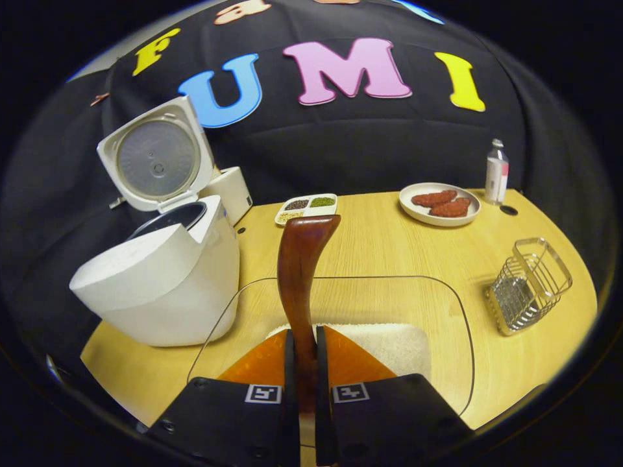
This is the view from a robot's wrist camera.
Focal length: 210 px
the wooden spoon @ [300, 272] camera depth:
9.3 cm
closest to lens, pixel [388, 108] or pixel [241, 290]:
pixel [241, 290]
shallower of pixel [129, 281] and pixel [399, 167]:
pixel [129, 281]
